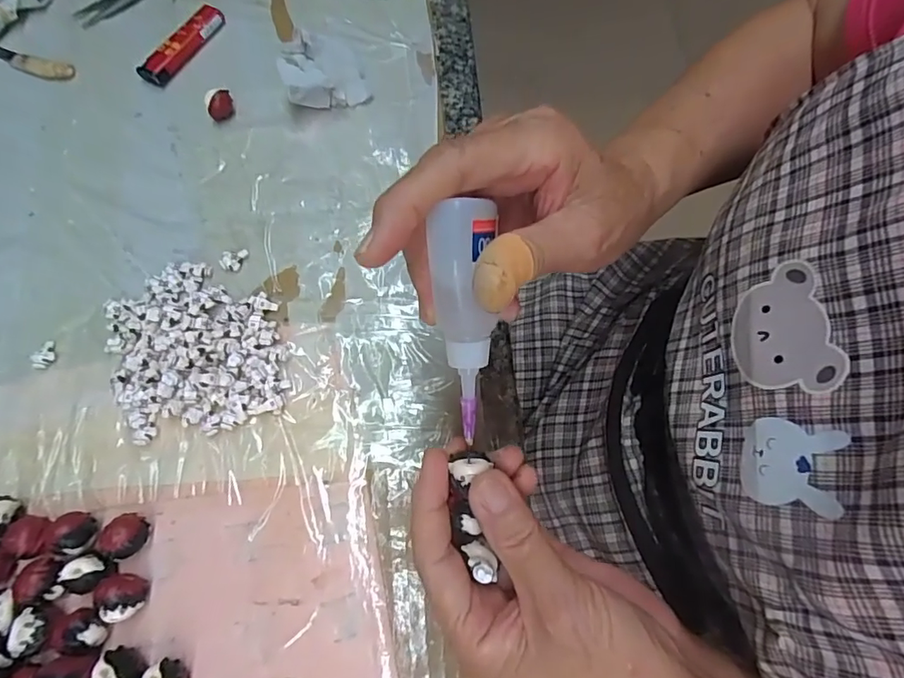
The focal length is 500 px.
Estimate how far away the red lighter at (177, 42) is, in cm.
36.0
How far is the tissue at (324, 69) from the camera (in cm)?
34.1
